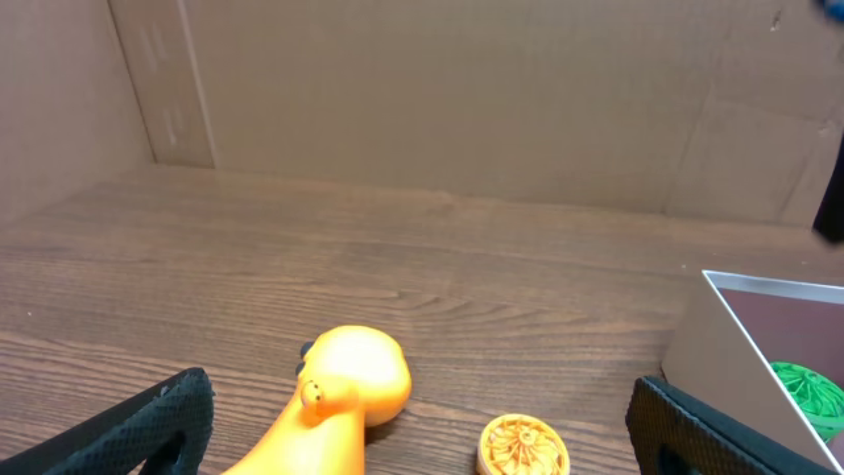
- If this image were rotated a full 360 degrees, on which side of the orange toy at [352, 387] would the green finned wheel toy at [815, 393] be, right or left?
- right
- Suppose the picture is reflected across a vertical line. Would the yellow disc then sit to the left or right of the green finned wheel toy at [815, 393]?
- right
- Passing an item from the spot of the orange toy at [352, 387] to the spot of the yellow disc, which image direction does it move: right or left?
- right
